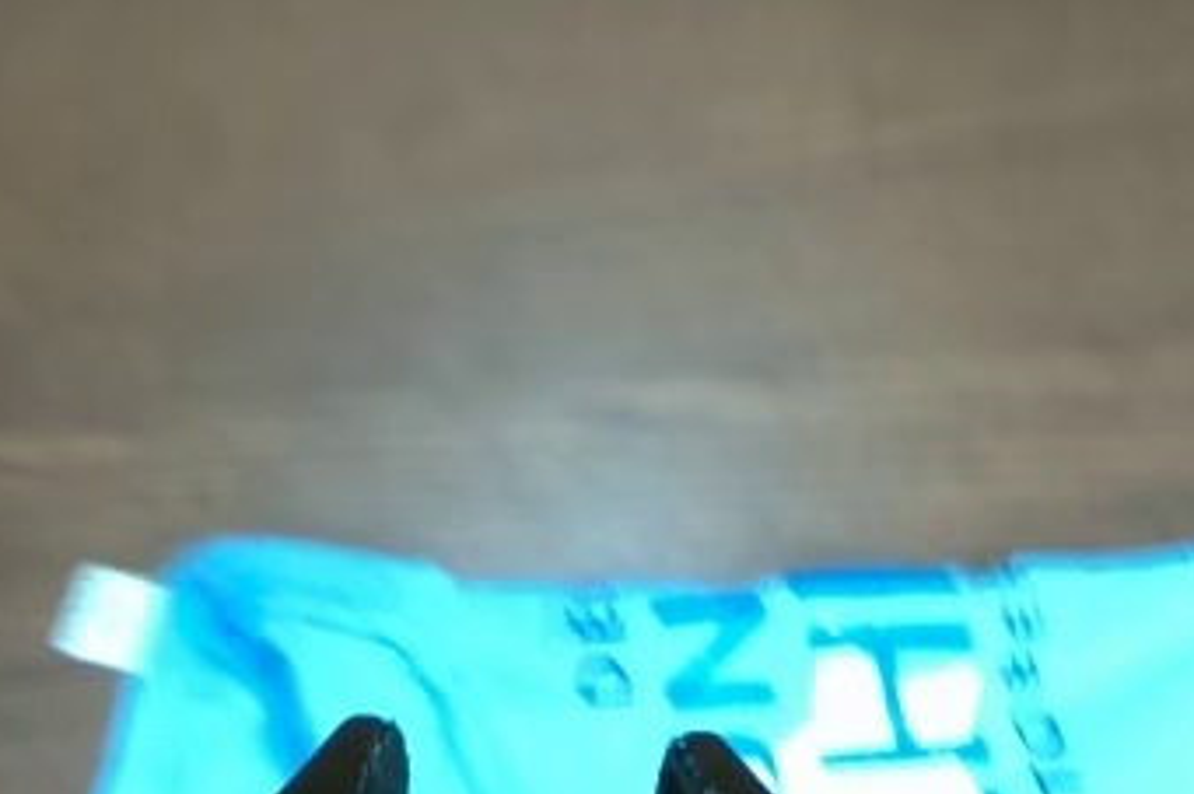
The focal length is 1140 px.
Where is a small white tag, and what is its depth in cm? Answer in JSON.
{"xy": [110, 603], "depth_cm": 33.7}
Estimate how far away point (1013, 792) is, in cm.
34.1
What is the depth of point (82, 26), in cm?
42.8
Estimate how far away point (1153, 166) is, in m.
0.465
